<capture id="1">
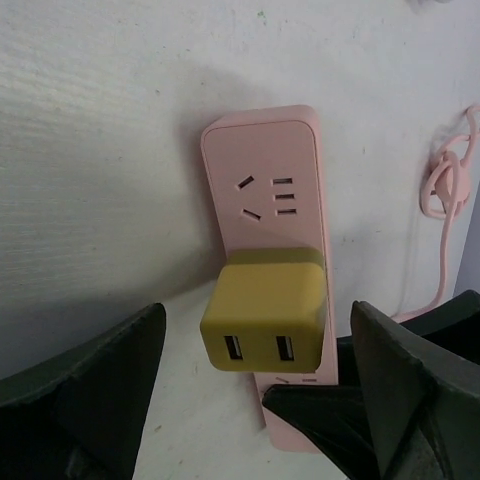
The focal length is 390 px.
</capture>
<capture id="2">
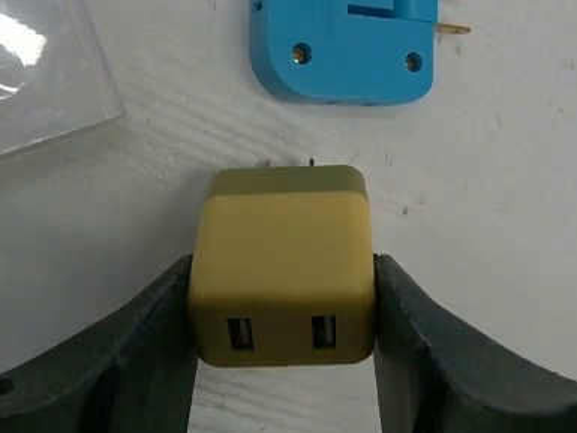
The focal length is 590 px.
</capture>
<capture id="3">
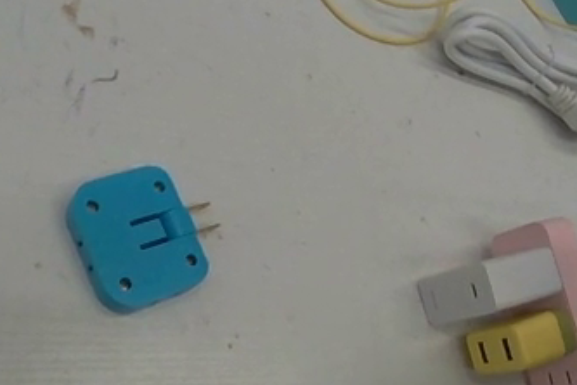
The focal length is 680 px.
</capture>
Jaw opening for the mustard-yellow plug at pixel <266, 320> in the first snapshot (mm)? 41 millimeters
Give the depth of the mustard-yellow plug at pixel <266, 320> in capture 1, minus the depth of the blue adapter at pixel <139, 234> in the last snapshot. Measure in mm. -193 millimeters
